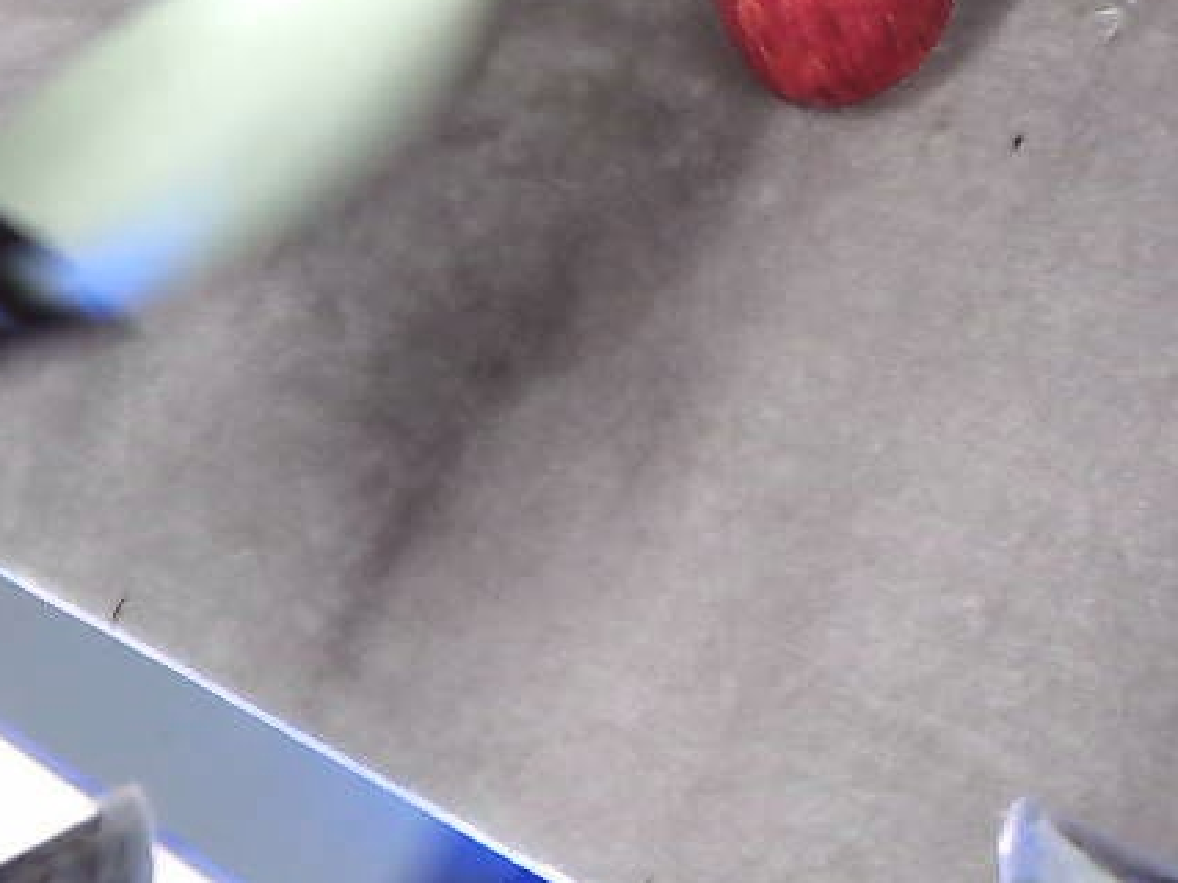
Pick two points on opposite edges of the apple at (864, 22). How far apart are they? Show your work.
True size ≈ 6.6 cm
Edges: (724, 22), (947, 22)
Size in the image = 947 - 724 = 223 px
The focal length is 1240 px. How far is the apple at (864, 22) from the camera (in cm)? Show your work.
Depth = focal length × true size / size in the image = 1240 × 6.6 / 223 = 36.7 cm
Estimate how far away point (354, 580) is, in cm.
40.8
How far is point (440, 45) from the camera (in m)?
0.473
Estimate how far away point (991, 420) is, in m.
0.351
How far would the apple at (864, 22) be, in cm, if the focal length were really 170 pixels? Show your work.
Depth = focal length × true size / size in the image = 170 × 6.6 / 223 = 5.0 cm
